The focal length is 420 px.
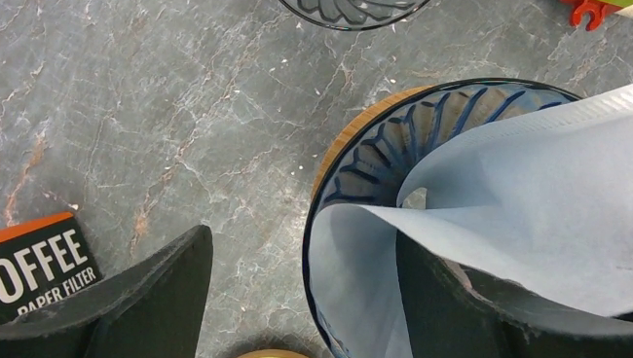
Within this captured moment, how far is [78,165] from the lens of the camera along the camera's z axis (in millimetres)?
324

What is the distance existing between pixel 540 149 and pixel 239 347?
28.5 cm

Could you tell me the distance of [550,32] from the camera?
0.285m

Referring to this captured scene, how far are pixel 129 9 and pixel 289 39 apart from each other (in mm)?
121

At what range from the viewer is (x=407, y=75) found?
0.296 m

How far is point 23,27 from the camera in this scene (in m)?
0.312

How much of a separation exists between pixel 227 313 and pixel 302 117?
0.166 metres

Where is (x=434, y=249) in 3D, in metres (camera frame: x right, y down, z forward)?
(0.032, 0.019, 0.114)

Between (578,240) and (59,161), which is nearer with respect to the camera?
(578,240)

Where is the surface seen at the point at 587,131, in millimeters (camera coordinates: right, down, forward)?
(77, -13, 121)

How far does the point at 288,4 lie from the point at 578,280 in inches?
6.85

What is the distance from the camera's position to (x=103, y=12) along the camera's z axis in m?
0.306

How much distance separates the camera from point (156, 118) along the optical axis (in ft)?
1.031

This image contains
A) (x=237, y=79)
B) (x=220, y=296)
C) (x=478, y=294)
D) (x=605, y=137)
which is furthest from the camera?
(x=220, y=296)

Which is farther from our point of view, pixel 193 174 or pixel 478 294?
pixel 193 174

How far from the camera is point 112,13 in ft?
1.002

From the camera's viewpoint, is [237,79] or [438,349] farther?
[237,79]

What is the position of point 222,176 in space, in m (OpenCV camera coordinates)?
(-0.071, -0.002, 0.317)

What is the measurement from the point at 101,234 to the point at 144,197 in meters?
0.049

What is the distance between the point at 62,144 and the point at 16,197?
0.205 ft

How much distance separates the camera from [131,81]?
1.022 feet

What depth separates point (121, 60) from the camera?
310 millimetres

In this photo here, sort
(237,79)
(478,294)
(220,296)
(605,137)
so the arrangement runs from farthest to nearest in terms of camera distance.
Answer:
(220,296), (237,79), (605,137), (478,294)
